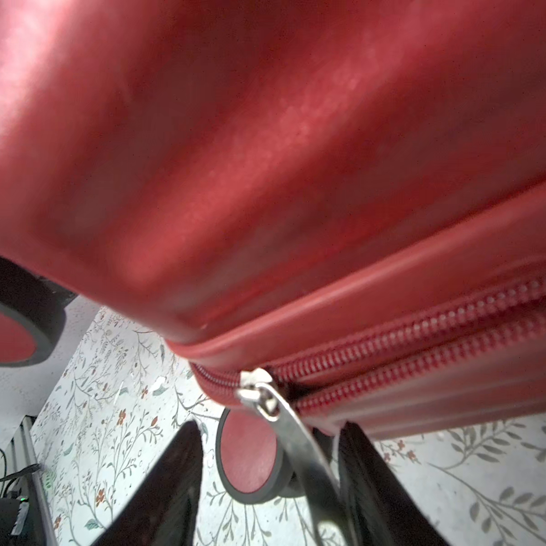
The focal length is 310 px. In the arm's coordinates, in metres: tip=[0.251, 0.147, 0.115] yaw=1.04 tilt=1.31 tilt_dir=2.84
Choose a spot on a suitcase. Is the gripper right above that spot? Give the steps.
Suitcase: at (262, 165)
Where the gripper would land: (409, 497)
Offset right in the picture ≈ 0.051 m, after correcting for the viewing angle (in raw pixels, the point is left of the landing spot)
Offset up in the picture ≈ 0.014 m
Picture right, in the arm's axes = (cos(yaw), sin(yaw)) = (cos(1.04), sin(1.04)) = (0.506, 0.862)
Picture up, in the arm's axes = (-sin(yaw), cos(yaw)) = (-0.862, 0.506)
Move = offset right × picture right + offset up × picture up = 0.051 × (0.506, 0.862) + 0.014 × (-0.862, 0.506) = (0.014, 0.051) m
New position = tip + move = (0.251, 0.147) + (0.014, 0.051) = (0.265, 0.198) m
Distance to move = √(0.014² + 0.051²) = 0.053 m
Lined up (within 0.02 m)? 0.053 ≥ 0.02, so no
